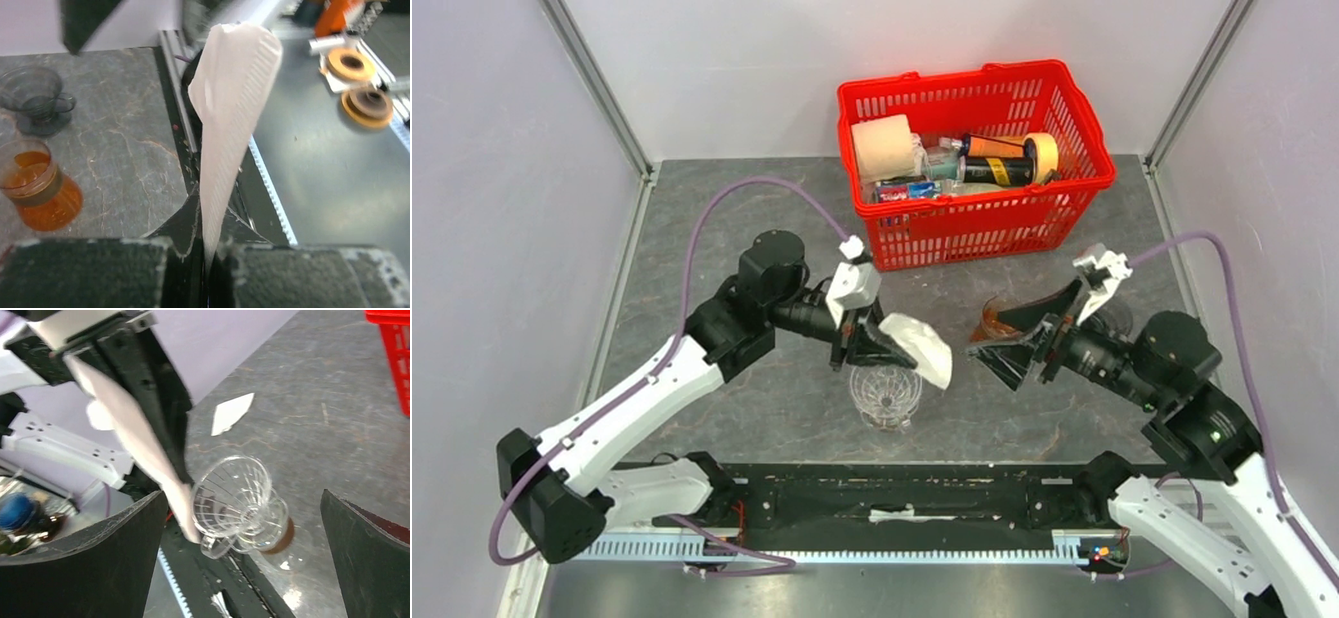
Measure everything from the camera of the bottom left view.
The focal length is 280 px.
The approach depth from the fingertips to the filter at (136, 435) is about 0.057 m.
For the fingers to line up with the dripper at (242, 499), the hand should shift 0.003 m left.
To center on the filter at (136, 435), the arm must translate left.
For the fingertips to be even with the dripper at (242, 499), the arm must advance 0.119 m.
